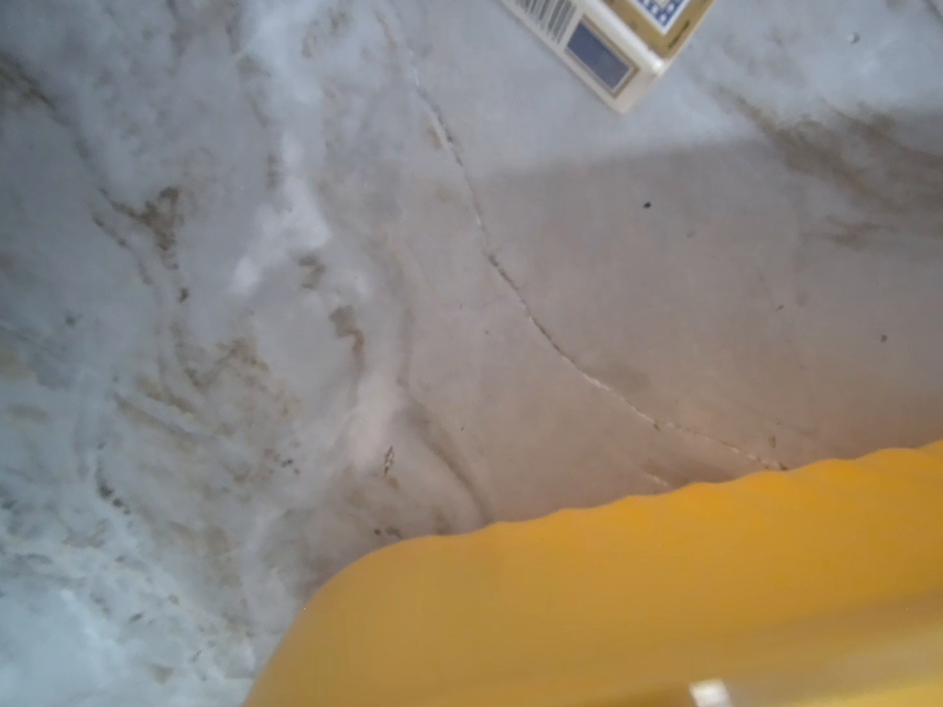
What three-part shift, in the hand's frame, reaches the card box at (600, 24)? Answer: Right: 25 millimetres, up: 104 millimetres and forward: 30 millimetres.
